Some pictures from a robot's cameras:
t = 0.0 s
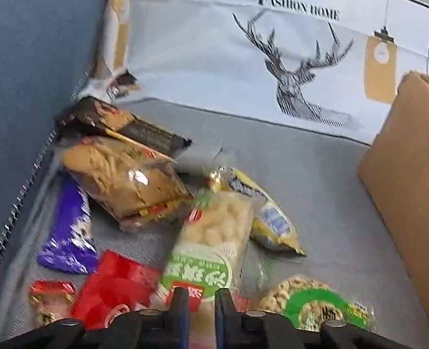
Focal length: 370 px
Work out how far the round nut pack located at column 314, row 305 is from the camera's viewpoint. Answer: 7.7 inches
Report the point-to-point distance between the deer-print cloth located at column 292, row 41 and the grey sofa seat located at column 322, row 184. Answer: 10.5 inches
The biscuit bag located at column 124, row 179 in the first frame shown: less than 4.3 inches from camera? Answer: no
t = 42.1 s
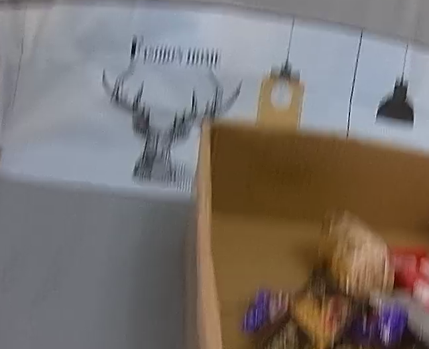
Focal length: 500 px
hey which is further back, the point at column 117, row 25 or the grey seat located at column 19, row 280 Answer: the point at column 117, row 25
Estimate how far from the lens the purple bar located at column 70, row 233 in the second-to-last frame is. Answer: 8.7 inches
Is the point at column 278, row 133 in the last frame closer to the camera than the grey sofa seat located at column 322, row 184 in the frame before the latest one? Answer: no
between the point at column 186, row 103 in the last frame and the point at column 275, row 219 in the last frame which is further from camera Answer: the point at column 186, row 103 in the last frame
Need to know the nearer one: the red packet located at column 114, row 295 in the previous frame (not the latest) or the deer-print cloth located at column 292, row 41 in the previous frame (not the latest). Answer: the red packet
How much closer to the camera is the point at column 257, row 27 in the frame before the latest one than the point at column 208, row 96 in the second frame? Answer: 6.5 inches
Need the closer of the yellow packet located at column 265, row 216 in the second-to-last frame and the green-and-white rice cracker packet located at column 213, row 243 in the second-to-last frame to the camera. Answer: the green-and-white rice cracker packet
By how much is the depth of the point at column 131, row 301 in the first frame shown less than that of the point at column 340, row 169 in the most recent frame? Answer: 10.7 inches
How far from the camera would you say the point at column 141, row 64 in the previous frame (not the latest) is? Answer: 19.5 inches
